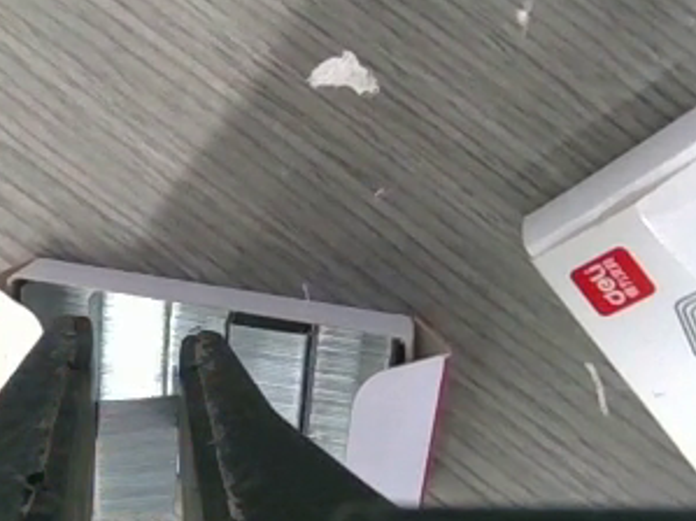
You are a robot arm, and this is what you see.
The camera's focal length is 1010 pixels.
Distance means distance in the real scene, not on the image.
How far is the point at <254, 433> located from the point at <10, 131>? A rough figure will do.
9 cm

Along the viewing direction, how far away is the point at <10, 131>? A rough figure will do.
17 cm

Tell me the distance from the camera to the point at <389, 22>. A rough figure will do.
15 cm

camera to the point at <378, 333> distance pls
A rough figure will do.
16 cm

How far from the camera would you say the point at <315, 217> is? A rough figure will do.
17 cm

